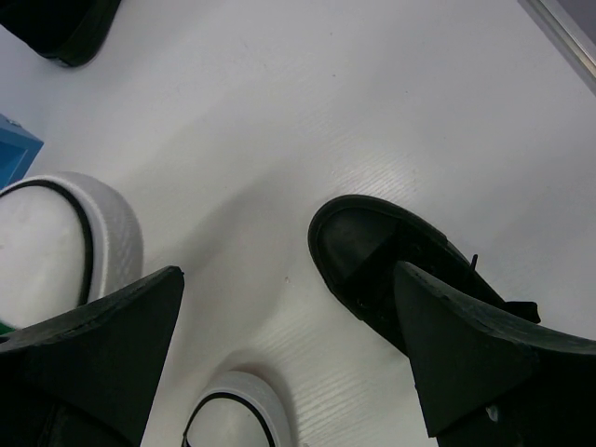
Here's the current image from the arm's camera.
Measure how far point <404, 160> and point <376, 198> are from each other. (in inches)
About 1.9 inches apart.

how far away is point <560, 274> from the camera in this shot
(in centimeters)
The depth is 27.9 centimeters.

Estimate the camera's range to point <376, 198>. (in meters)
Close to 0.281 meters.

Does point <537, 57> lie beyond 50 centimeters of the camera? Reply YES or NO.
NO

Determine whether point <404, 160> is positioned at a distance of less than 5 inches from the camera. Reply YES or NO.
NO

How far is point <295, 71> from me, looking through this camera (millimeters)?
Point <295, 71> sits about 324 millimeters away.

